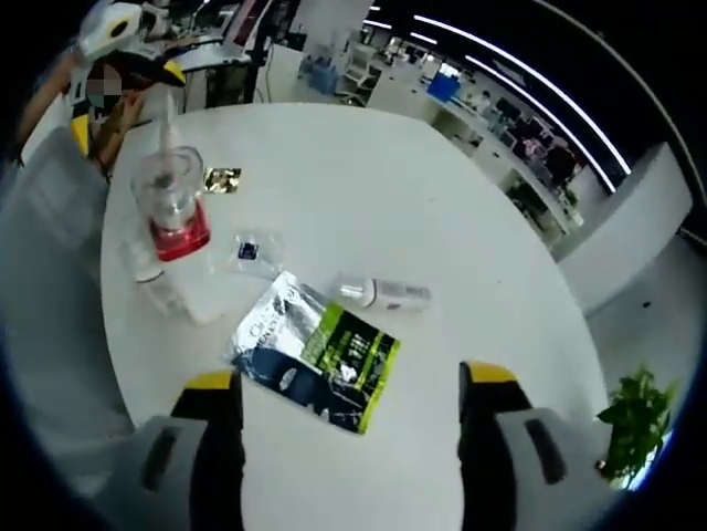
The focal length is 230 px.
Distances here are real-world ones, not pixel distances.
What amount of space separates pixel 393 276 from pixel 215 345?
0.233m

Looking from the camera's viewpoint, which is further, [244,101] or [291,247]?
[244,101]

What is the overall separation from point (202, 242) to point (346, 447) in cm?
21.3

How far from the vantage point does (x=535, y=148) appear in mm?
2282

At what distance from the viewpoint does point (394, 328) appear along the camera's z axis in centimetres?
26.7

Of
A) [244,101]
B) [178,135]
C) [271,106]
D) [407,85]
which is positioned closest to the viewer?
[178,135]

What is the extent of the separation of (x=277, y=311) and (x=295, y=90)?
3.388 m

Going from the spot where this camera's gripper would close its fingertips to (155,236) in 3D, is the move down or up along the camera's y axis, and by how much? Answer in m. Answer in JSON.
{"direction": "up", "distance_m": 0.071}

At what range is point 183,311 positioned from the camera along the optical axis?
0.614ft

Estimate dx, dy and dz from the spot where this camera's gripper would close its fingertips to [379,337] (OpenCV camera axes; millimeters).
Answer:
(20, 27, 122)

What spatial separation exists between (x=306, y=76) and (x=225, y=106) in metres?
3.297

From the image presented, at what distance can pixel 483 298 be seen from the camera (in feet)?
1.177

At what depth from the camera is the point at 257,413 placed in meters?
0.165

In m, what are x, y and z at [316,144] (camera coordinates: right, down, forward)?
(-0.073, -0.252, 0.438)

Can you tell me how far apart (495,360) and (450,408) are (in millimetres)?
127

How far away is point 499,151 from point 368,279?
2.193 meters

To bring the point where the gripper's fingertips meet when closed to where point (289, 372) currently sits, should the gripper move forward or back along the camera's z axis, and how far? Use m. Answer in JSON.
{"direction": "forward", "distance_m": 0.067}

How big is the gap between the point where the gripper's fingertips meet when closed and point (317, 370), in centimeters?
10.0

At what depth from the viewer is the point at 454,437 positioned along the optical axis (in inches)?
8.10

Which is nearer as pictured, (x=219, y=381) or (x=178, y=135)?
(x=219, y=381)

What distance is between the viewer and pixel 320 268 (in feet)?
0.907

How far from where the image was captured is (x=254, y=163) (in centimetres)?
34.2

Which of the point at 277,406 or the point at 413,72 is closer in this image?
the point at 277,406

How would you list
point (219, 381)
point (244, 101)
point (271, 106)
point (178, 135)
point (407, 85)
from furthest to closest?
1. point (407, 85)
2. point (244, 101)
3. point (271, 106)
4. point (178, 135)
5. point (219, 381)

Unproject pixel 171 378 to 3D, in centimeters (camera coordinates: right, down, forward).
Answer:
(-16.7, 10.6, 14.7)

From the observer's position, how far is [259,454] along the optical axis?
14.2 cm

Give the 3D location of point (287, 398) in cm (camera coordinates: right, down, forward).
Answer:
(-5.9, 12.4, 18.3)
